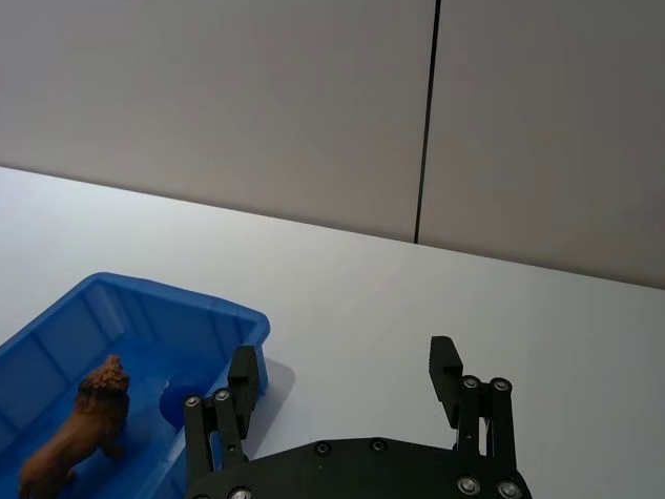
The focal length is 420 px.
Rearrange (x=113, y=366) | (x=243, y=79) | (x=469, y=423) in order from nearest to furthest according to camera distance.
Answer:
(x=469, y=423), (x=113, y=366), (x=243, y=79)

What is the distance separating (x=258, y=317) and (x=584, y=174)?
32.3cm

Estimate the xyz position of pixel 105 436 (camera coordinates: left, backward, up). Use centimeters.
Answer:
(15.1, -27.2, -12.5)

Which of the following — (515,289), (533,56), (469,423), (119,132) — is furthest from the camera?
(119,132)

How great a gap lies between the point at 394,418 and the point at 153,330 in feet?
0.728

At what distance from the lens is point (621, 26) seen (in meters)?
0.313

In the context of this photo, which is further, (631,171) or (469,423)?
(631,171)

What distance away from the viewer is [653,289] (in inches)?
16.26

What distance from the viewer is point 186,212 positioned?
1.880 feet

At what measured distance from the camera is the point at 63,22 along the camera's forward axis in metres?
0.509

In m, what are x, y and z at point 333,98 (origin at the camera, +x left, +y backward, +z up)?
(-0.001, -0.437, 0.160)

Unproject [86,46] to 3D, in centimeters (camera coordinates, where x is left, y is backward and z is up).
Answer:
(31.1, -51.8, 25.7)

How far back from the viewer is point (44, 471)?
0.809 feet

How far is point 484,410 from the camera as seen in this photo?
144 millimetres

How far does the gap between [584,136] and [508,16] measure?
0.406 ft

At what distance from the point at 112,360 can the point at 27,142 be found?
1.906ft

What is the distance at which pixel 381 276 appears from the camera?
45.0cm

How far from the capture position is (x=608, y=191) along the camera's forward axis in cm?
38.4

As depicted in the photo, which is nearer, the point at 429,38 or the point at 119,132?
the point at 429,38

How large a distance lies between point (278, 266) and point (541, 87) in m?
0.313

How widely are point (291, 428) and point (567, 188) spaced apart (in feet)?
1.097

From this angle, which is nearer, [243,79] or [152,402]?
[152,402]

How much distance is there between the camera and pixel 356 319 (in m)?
0.403
